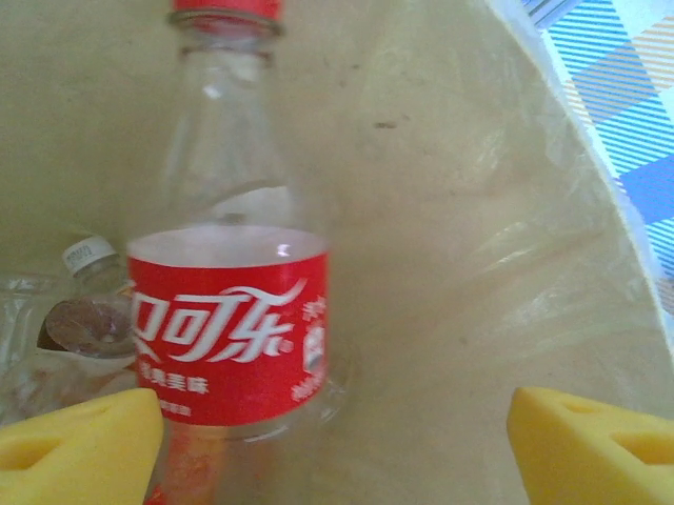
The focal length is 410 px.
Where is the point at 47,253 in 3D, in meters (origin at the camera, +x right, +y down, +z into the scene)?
(-0.175, -0.001, 0.253)

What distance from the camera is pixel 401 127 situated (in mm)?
142

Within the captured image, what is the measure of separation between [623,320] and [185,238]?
4.95 inches

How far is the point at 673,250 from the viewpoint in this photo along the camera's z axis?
62.4 cm

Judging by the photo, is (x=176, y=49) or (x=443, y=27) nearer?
(x=443, y=27)

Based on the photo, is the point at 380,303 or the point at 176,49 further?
the point at 380,303

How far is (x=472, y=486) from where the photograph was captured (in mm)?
156

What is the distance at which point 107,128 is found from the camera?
0.607 ft

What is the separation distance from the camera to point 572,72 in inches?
25.91

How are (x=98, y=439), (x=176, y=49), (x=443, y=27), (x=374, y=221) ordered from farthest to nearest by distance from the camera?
(x=374, y=221) > (x=176, y=49) > (x=443, y=27) > (x=98, y=439)

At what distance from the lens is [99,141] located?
19.3cm

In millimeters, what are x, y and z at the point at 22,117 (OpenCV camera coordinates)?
(-124, -55, 164)

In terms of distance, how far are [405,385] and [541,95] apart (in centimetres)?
12.6

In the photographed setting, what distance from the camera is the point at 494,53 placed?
119 mm

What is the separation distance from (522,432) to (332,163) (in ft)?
0.374

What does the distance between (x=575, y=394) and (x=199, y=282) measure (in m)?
0.117

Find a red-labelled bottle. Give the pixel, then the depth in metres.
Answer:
[226, 326], 0.110 metres

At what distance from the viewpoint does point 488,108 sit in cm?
12.6
